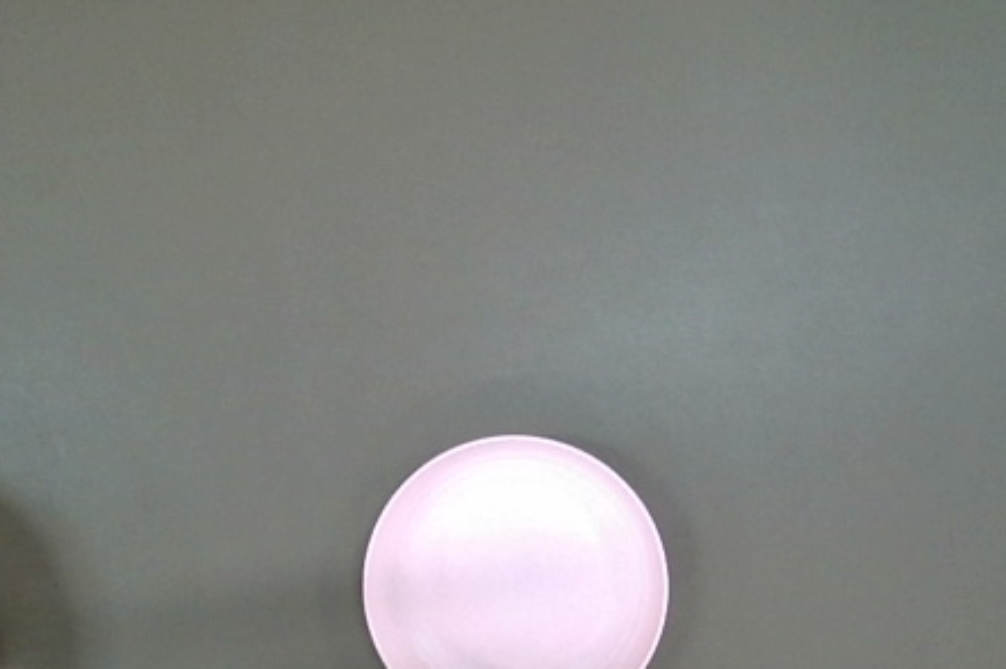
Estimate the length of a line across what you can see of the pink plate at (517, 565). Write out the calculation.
Physical size ≈ 19.7 cm
Opposite edges: (365, 585), (668, 585)
Apparent size = 668 − 365 = 303 px
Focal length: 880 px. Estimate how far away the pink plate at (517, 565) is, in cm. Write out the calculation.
Depth = focal length × physical size ÷ apparent size = 880 × 19.7 ÷ 303 = 57.2 cm
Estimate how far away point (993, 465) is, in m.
0.587
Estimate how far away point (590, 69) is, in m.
0.580
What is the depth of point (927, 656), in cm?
59.3
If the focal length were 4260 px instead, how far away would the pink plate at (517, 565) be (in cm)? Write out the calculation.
Depth = focal length × physical size ÷ apparent size = 4260 × 19.7 ÷ 303 = 277.0 cm
